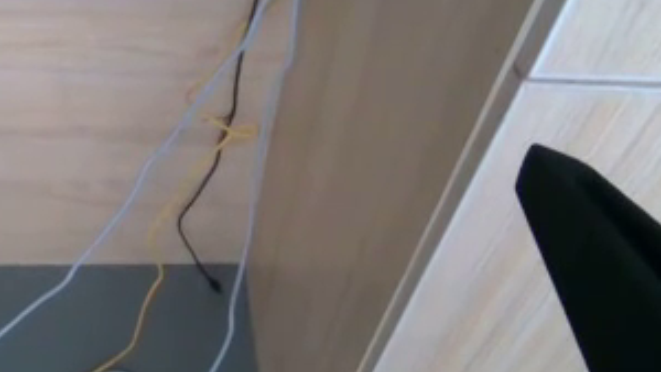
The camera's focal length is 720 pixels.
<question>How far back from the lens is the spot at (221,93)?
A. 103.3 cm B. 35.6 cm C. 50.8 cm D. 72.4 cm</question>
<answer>A</answer>
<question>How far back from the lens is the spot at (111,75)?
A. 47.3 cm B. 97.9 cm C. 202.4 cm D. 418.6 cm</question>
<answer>B</answer>
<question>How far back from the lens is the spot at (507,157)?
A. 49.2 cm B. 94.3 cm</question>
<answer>A</answer>
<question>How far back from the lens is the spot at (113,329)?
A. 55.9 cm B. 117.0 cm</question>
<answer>B</answer>
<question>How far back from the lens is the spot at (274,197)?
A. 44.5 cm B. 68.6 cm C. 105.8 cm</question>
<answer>C</answer>
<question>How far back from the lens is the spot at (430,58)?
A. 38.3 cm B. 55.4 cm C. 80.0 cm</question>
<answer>B</answer>
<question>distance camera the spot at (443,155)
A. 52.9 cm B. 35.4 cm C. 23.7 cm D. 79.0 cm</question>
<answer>A</answer>
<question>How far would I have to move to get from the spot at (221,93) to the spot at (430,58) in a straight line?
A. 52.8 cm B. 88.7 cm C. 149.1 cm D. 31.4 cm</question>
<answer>A</answer>
